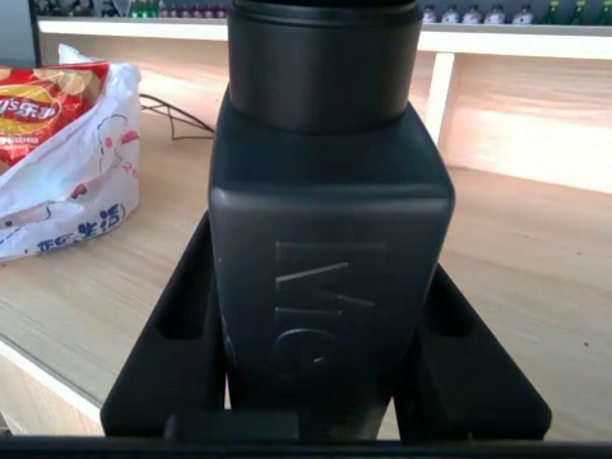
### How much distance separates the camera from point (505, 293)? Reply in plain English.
Looks like 14.7 in.

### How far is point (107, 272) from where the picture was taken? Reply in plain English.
14.1 in or so.

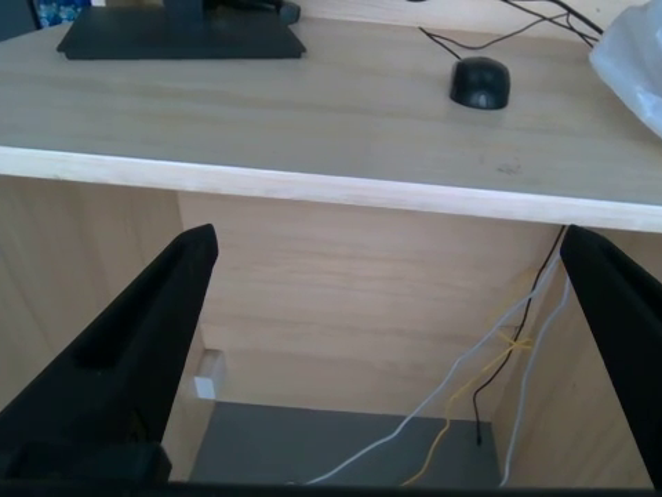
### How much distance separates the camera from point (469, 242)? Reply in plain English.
Looks like 31.1 in.

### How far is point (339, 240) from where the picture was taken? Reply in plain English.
32.1 in or so.

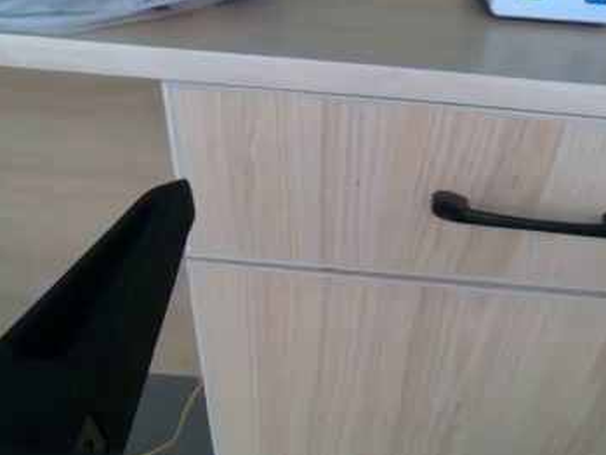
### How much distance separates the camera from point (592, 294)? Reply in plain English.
Looks like 15.0 in.

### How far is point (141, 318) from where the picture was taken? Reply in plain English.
4.2 in or so.

